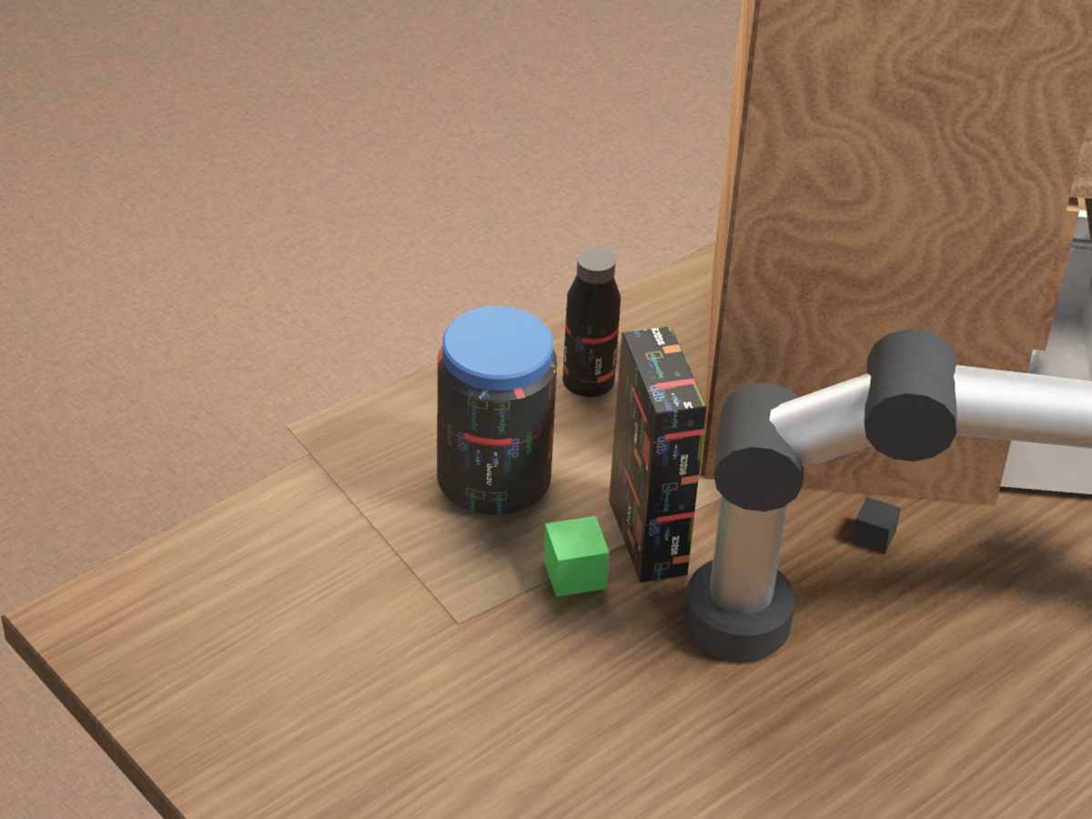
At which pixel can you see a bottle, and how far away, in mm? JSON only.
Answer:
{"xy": [591, 325], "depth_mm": 1772}

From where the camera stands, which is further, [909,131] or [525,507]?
[525,507]

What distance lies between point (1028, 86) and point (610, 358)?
442 millimetres

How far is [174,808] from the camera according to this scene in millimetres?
1510

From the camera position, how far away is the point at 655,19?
3.76m

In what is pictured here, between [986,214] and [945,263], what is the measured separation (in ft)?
0.17

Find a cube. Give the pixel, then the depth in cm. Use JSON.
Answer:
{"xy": [875, 525], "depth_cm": 169.1}

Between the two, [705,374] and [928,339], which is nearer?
[928,339]

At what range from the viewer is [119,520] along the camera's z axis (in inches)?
112.68

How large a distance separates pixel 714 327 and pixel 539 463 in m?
0.17

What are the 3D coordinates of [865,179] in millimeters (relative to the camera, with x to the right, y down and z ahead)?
(219, -157, 1555)

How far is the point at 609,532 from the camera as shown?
5.614 feet

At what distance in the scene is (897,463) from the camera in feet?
5.67

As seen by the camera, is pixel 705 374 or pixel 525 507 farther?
pixel 705 374

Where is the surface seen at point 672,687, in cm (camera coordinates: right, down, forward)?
(8.9, 19.6, 160.2)

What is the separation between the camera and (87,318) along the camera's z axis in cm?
314.7

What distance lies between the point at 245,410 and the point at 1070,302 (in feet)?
4.61

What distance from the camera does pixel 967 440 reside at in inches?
67.22

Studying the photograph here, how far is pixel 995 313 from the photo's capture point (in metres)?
1.62
